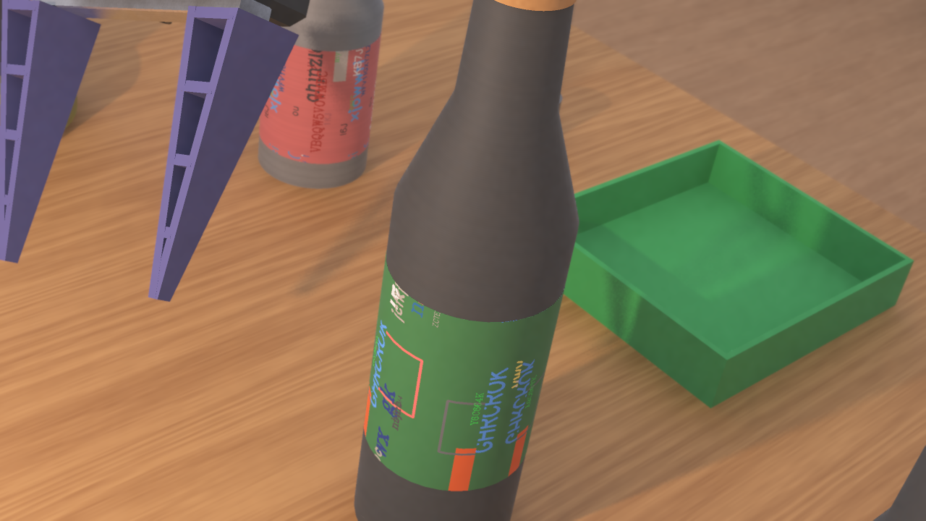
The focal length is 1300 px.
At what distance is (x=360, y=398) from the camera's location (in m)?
0.540

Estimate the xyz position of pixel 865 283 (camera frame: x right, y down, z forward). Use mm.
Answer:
(189, 11, 613)

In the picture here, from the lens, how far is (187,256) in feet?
1.277

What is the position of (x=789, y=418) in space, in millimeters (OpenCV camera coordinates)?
(143, 69, 569)

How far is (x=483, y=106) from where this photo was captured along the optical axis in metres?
0.380

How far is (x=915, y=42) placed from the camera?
271.1cm

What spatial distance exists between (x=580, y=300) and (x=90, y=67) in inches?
12.44

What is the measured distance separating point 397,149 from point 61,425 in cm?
26.5

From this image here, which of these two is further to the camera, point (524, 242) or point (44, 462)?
point (44, 462)

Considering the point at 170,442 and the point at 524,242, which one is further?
the point at 170,442

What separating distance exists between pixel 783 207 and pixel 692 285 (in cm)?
8.4

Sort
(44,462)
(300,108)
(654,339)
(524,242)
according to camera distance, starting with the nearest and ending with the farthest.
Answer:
(524,242), (44,462), (654,339), (300,108)

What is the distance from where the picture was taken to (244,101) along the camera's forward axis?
0.385m

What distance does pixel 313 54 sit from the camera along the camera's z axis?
2.028 ft

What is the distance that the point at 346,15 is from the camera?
0.612 metres

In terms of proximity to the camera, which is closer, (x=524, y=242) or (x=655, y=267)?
(x=524, y=242)

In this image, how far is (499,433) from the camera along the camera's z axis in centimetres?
43.9

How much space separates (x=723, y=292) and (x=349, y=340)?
0.189m

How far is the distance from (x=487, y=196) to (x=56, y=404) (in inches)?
8.76

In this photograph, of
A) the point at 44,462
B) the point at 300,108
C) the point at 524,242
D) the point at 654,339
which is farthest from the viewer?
the point at 300,108

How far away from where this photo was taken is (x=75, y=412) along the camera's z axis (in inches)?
20.10

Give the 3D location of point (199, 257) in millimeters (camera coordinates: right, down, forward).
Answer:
(-122, -2, 603)

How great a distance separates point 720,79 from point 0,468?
2.106 meters
